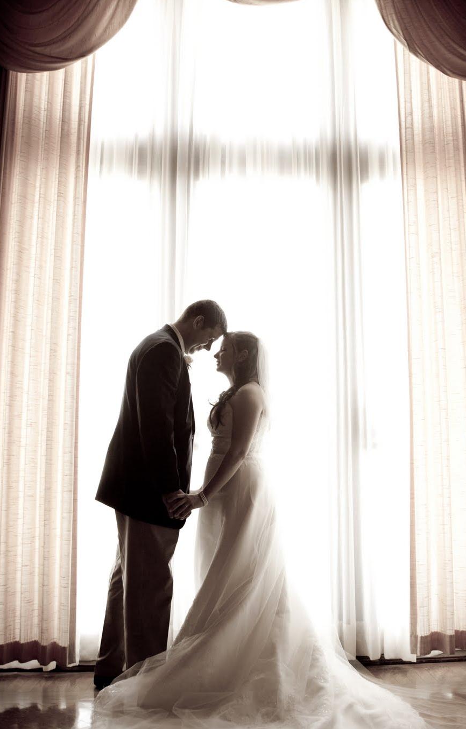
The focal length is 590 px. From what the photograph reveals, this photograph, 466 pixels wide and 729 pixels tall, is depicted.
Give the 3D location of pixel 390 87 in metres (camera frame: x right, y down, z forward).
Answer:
(0.82, -1.44, 3.03)

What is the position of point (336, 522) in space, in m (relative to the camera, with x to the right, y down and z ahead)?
(0.49, 0.75, 2.78)

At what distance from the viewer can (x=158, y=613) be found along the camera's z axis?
7.42 feet

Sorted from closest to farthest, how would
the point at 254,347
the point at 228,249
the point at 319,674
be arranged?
the point at 319,674
the point at 254,347
the point at 228,249

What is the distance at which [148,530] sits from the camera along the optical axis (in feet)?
7.54

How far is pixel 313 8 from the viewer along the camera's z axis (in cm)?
307

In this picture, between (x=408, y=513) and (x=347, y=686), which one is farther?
(x=408, y=513)

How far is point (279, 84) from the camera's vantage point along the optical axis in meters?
3.02

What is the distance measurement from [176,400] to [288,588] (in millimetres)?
852

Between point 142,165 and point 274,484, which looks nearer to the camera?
point 274,484

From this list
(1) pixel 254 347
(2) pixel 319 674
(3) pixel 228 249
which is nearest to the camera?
(2) pixel 319 674

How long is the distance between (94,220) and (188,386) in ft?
3.50

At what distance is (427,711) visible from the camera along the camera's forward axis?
83.9 inches

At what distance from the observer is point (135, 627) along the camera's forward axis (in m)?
2.25

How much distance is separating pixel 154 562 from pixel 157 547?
0.06 meters

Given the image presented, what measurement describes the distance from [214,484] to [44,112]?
2.02 m

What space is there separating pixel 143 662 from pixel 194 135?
239 cm

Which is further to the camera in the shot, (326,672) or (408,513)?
(408,513)

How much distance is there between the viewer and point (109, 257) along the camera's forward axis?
2.89 m

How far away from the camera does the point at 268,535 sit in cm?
228

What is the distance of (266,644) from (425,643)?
102 centimetres

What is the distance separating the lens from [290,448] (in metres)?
2.83

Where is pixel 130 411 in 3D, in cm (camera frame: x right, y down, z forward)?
(-42, 19, 241)
